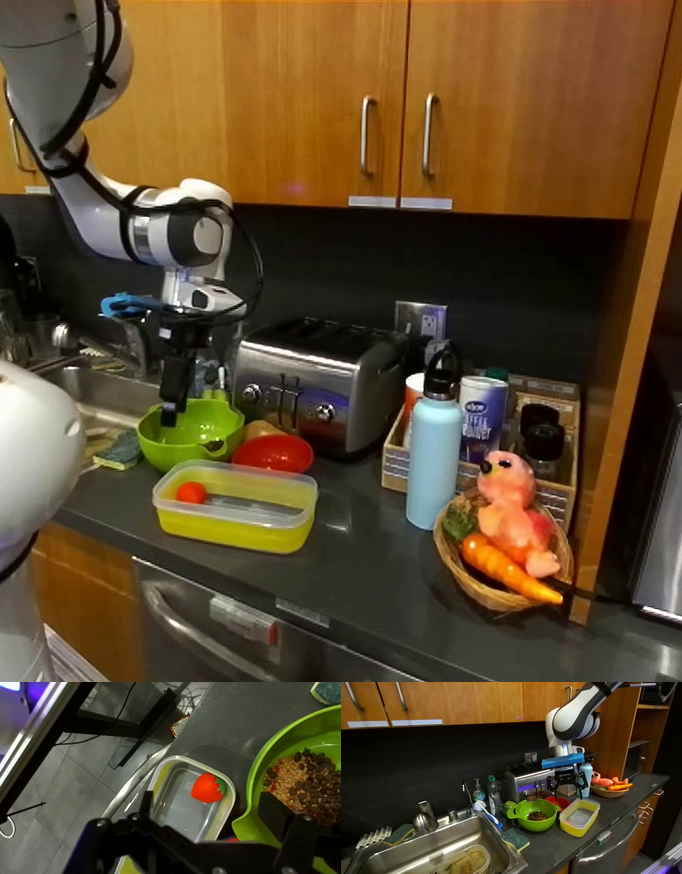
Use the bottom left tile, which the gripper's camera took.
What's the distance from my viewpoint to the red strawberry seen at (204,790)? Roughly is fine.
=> It's 28 cm away.
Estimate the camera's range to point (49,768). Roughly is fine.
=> Close to 144 cm.
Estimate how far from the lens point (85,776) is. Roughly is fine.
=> Somewhere near 138 cm.
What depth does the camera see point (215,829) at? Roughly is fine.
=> It's roughly 29 cm from the lens.
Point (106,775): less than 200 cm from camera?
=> yes
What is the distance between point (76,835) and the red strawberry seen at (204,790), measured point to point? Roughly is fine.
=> Around 146 cm.
